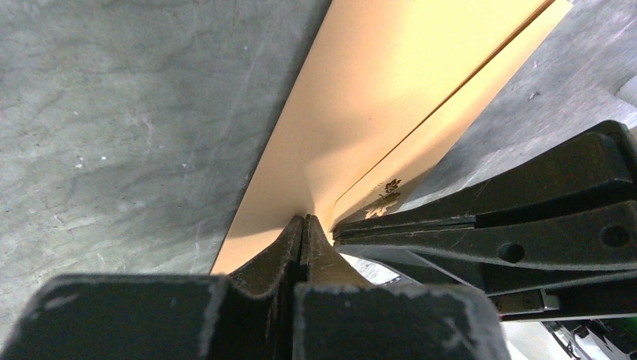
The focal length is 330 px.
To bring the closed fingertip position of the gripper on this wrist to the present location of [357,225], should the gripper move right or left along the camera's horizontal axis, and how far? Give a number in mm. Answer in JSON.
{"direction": "right", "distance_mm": 26}

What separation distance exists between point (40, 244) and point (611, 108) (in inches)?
15.48

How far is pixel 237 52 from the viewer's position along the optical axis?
0.259ft

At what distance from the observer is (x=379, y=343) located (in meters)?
0.031

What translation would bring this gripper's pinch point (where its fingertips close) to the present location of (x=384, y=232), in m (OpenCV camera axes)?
(0.039, 0.008, 0.011)

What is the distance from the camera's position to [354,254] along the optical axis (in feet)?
0.563

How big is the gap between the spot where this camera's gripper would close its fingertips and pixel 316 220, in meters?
0.019

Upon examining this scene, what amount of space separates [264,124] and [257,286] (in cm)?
5.0

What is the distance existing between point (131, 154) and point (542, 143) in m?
0.286

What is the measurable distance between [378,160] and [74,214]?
0.370ft

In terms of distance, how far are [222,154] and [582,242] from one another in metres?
0.129

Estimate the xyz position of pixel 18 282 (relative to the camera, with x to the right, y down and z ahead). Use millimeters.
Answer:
(-91, 31, 98)

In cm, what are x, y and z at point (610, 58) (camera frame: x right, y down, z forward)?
(17.8, -7.6, 19.6)

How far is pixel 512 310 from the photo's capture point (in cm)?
15.4

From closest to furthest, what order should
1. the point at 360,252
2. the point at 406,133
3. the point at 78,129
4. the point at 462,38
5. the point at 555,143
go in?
the point at 78,129 → the point at 462,38 → the point at 406,133 → the point at 360,252 → the point at 555,143

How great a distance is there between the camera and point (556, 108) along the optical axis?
214 millimetres

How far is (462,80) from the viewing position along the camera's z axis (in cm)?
13.3

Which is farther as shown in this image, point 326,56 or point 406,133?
point 406,133

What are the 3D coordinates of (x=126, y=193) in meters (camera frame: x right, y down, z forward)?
(-0.055, 0.003, 0.093)

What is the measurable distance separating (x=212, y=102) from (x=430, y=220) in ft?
0.363

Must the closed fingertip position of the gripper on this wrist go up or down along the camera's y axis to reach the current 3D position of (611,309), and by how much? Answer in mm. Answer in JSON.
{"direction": "down", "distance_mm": 34}

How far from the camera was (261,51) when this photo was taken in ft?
0.268

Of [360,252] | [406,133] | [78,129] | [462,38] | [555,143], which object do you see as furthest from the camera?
[555,143]

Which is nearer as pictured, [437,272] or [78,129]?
[78,129]

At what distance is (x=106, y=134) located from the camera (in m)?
0.078

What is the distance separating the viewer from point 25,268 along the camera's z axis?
95 mm

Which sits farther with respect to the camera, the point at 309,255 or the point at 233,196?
the point at 233,196
